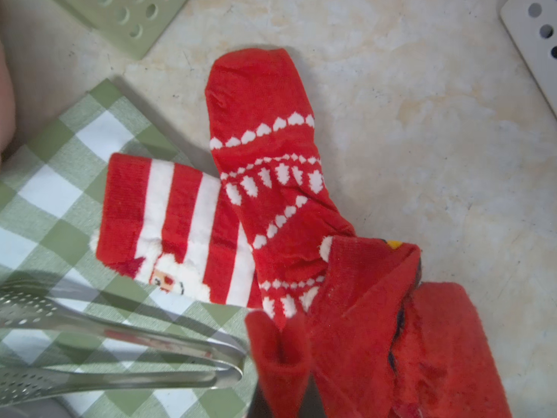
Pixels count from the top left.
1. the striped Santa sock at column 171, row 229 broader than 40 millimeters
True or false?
true
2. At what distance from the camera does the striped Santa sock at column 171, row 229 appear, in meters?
0.161 meters
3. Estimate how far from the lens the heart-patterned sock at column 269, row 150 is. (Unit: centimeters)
16.6 centimeters
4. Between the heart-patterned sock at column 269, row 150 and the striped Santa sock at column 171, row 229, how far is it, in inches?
3.1 inches
